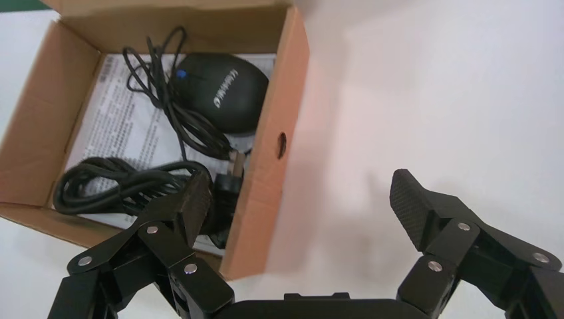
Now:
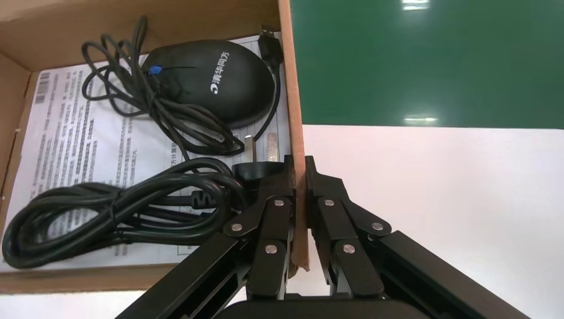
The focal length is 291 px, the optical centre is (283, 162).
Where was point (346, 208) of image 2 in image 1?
on the gripper
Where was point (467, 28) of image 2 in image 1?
out of view
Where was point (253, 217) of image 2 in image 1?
on the gripper
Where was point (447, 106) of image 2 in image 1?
out of view
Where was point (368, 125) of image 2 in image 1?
out of view
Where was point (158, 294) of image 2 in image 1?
on the gripper
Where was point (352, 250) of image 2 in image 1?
on the gripper
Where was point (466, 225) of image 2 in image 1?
out of view
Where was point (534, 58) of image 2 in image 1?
out of view
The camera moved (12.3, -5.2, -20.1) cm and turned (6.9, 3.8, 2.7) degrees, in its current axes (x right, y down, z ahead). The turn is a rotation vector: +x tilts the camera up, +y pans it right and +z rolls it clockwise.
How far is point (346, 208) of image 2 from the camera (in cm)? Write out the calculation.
In image 1: it moves with the camera, so can't triangulate
Estimated depth ~ 11.2 cm
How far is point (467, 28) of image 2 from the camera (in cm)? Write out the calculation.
In image 1: out of view, so can't triangulate
Estimated depth ~ 39.8 cm
